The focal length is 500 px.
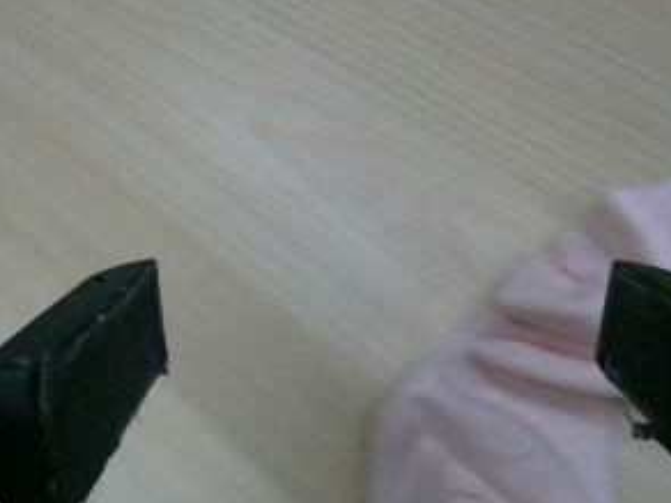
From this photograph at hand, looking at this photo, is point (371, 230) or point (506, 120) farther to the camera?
point (506, 120)

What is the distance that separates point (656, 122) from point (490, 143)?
7.4cm

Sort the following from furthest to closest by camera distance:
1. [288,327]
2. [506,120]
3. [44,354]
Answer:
[506,120], [288,327], [44,354]

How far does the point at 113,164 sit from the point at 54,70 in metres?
0.063

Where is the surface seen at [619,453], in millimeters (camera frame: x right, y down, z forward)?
(92, 65, 160)

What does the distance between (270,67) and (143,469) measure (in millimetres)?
171

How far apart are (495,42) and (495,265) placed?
0.375 feet

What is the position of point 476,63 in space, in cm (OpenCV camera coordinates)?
(6.5, -8.7, 22.8)

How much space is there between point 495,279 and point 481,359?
31 millimetres

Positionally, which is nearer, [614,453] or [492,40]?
[614,453]

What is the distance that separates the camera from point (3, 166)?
206 mm

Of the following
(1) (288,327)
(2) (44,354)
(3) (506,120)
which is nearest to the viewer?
(2) (44,354)

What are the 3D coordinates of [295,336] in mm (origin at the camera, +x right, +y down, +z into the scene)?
(-14, 30, 177)

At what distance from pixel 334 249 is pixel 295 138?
0.176 feet

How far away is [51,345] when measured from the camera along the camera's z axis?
0.063 m

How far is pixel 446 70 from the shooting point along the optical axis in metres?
0.227

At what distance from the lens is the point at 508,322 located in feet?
0.585

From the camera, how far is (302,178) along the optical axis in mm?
203

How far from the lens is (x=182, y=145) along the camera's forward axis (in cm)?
21.0

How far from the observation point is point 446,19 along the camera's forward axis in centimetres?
24.0

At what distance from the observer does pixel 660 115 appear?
0.708 ft

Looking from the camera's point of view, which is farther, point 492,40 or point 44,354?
point 492,40

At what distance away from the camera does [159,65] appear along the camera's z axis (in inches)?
8.96
